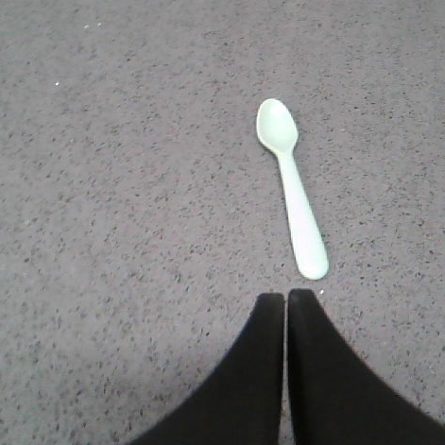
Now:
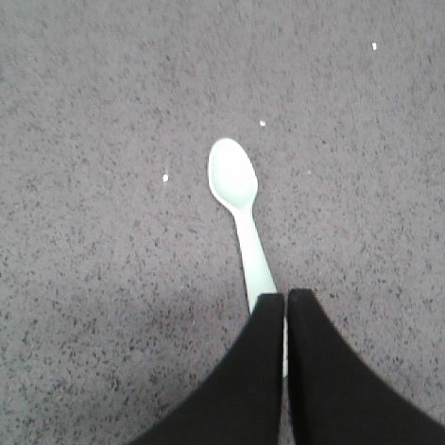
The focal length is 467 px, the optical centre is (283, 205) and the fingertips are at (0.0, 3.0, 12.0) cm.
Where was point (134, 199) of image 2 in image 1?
[195, 144]
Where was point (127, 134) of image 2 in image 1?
[191, 97]
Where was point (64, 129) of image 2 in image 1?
[142, 91]
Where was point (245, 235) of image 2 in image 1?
[286, 173]
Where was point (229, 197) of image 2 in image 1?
[273, 143]
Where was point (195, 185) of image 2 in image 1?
[245, 136]
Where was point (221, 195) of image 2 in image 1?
[267, 141]
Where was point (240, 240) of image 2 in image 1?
[283, 177]
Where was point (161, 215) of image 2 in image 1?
[216, 156]
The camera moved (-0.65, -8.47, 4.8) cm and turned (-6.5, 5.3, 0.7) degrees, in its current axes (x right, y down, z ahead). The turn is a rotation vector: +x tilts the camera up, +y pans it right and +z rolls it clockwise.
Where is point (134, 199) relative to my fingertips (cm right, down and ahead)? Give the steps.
In image 1: (195, 144)
Lens distortion: small
With the camera's turn undone = (195, 144) rotated by (6.5, -5.3, -0.7) degrees = (146, 88)
Shift in y = 88 - 199 = -111 px
Pixels from centre = 88 - 205 = -117 px
Depth = (focal length × move down - pixels from centre × move ahead) / shift = (467 × (-8.47) - (-117) × 4.8) / (-111) = (-3955.49 - (-561.6)) / (-111) = -3393.89 / (-111) = 30.6 cm
Right of the camera = (x - centre x) × depth / focal length = (134 - 283) × 30.6 / 467 = -9.8 cm
Down from the camera = (y - centre y) × depth / focal length = (199 - 205) × 30.6 / 467 = -0.4 cm
Offset = (right, down, depth) - fingertips = (-9.8, -0.4, 30.6) - (0.0, 3.0, 12.0) = (-9.8, -3.4, 18.6) cm
Between the fingers? no
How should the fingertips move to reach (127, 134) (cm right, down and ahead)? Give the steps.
In image 1: (191, 97)
Lens distortion: small
With the camera's turn undone = (191, 97) rotated by (6.5, -5.3, -0.7) degrees = (139, 38)
Shift in y = 38 - 134 = -96 px
Pixels from centre = 38 - 205 = -167 px
Depth = (focal length × move down - pixels from centre × move ahead) / shift = (467 × (-8.47) - (-167) × 4.8) / (-96) = (-3955.49 - (-801.6)) / (-96) = -3153.89 / (-96) = 32.9 cm
Right of the camera = (x - centre x) × depth / focal length = (127 - 283) × 32.9 / 467 = -11.0 cm
Down from the camera = (y - centre y) × depth / focal length = (134 - 205) × 32.9 / 467 = -5.0 cm
Offset = (right, down, depth) - fingertips = (-11.0, -5.0, 32.9) - (0.0, 3.0, 12.0) = (-11.0, -8.0, 20.9) cm
Between the fingers? no
